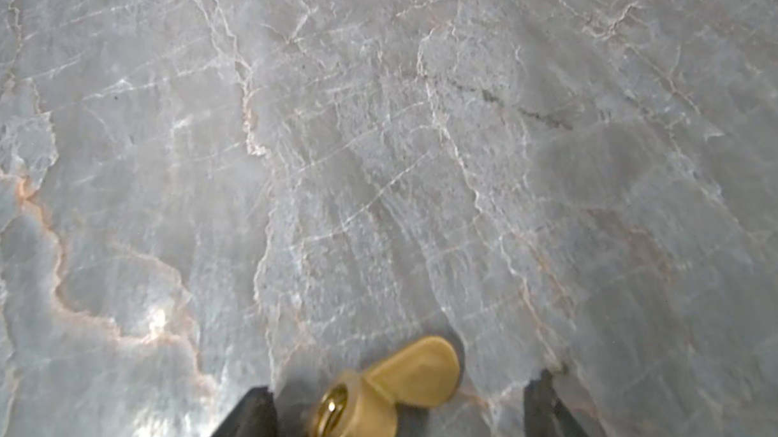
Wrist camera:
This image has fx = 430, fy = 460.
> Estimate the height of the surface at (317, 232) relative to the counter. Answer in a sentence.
The surface at (317, 232) is 0.000 m above the counter.
